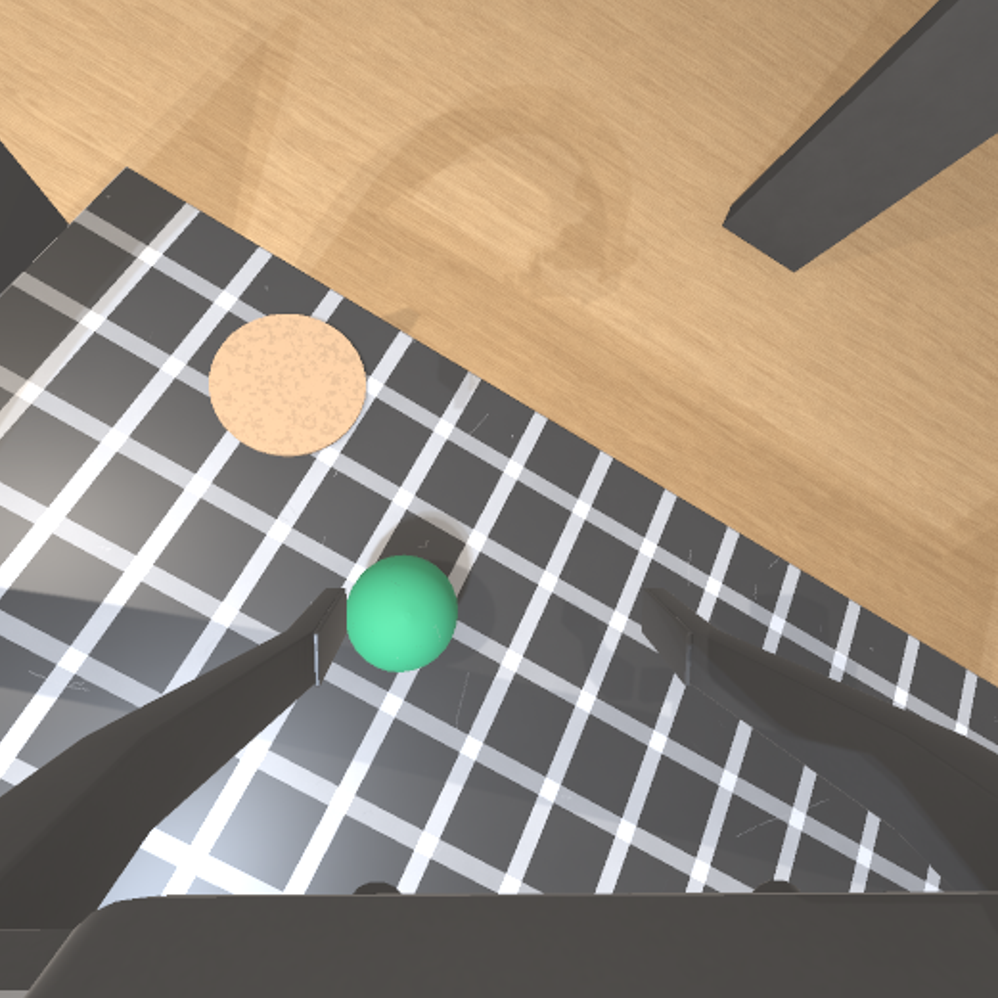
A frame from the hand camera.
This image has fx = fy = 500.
Compare the ball and the coaster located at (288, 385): which is nearer the fingertips?
=> The ball
Point (351, 602) is on the left or the right of the end effector?
=> Left
How far left/right must the TCP travel to sit in line with point (424, 573)?
=> 3.0 cm left
